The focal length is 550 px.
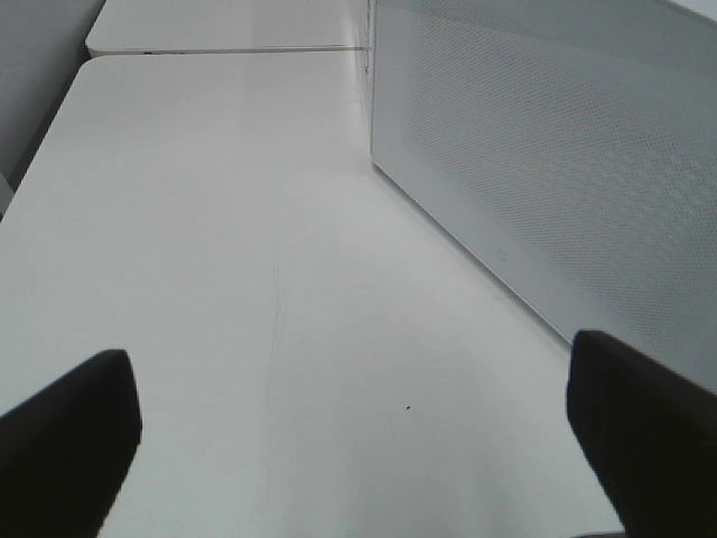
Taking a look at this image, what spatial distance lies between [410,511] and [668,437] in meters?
0.28

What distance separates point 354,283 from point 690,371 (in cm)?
23.9

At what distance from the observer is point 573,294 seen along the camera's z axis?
0.39 m

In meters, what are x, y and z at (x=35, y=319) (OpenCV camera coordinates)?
(-0.248, 0.058, 0.432)

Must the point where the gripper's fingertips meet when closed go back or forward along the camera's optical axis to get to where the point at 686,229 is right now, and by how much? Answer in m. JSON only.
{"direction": "forward", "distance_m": 0.171}

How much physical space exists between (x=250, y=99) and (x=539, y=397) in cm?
44.2

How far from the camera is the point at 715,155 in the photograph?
0.26 meters

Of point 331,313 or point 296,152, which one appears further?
point 296,152

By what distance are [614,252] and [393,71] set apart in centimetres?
22.7

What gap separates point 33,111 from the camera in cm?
62.3

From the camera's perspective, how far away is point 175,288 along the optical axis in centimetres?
45.2

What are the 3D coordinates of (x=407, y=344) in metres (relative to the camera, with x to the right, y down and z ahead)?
(0.038, 0.075, 0.417)

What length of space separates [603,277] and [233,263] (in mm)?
285

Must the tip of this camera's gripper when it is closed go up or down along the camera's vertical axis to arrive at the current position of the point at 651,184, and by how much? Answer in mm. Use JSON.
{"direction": "up", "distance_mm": 64}

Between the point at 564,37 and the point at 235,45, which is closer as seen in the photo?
the point at 564,37

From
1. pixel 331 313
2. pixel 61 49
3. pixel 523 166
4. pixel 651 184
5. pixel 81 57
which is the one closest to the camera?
pixel 651 184

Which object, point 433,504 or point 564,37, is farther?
point 433,504

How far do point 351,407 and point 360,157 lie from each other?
27.0 cm

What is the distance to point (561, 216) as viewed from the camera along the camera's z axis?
36.5 cm

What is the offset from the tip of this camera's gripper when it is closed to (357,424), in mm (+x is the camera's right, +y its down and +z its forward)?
(1, 90, 255)

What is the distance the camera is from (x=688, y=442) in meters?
0.08

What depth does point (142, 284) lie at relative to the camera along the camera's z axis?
455mm

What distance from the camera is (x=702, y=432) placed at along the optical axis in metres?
0.08

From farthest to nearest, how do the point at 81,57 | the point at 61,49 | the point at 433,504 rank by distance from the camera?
1. the point at 81,57
2. the point at 61,49
3. the point at 433,504

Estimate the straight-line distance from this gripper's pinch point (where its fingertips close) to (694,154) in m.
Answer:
0.24

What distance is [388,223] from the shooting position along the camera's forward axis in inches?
19.74

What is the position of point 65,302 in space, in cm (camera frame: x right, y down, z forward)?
(-23.1, 4.6, 44.3)
